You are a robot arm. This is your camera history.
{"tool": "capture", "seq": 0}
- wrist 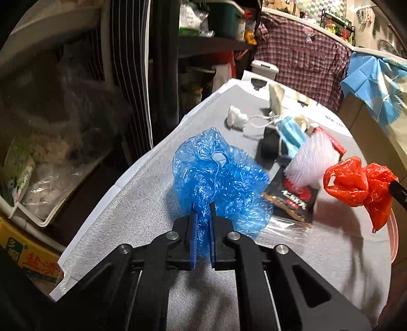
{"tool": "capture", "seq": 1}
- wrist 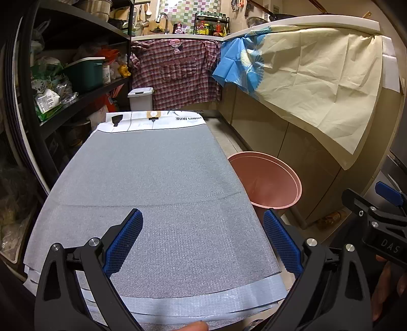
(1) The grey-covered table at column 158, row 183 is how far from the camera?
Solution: 0.322 metres.
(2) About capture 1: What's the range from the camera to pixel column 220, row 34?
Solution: 1.292 metres.
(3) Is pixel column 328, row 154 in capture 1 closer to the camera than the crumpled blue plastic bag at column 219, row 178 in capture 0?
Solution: No.
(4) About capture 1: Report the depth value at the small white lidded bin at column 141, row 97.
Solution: 1.033 metres.
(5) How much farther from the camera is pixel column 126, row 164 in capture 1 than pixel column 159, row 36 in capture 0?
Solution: 0.215 metres.
